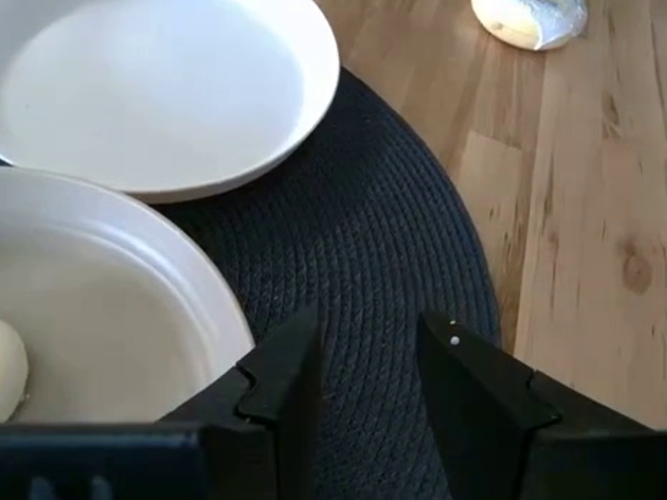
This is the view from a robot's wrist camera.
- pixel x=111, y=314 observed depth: 7.2 inches.
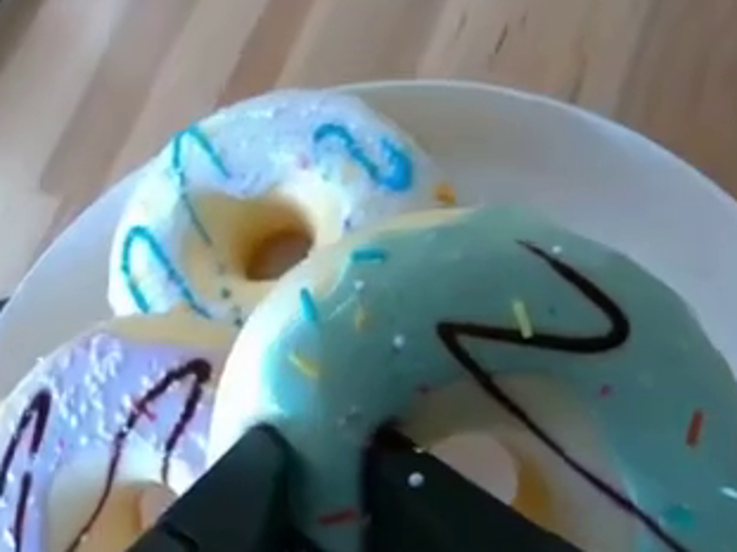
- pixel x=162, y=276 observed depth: 6.6 inches.
